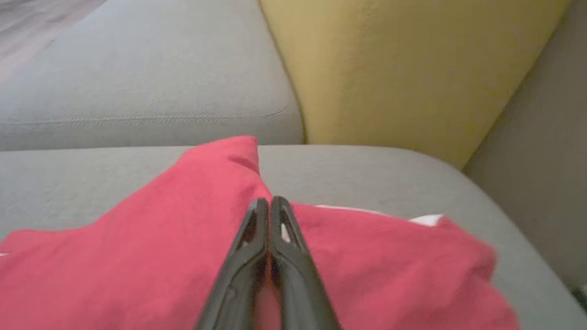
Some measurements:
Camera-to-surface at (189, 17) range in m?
0.750
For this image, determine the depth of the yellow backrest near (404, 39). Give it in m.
0.386
